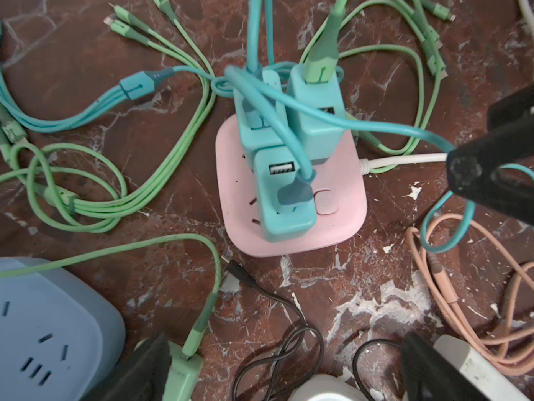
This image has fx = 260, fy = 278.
To point the jaws dead-on at the pink socket block, how much should they move horizontally and vertically in the gripper's frame?
Options: 0.039 m left; 0.017 m up | 0.039 m right; 0.017 m up
0.039 m right; 0.017 m up
how far till the fingertips are even with the pink socket block
Options: 0.039 m | 0.098 m | 0.062 m
0.098 m
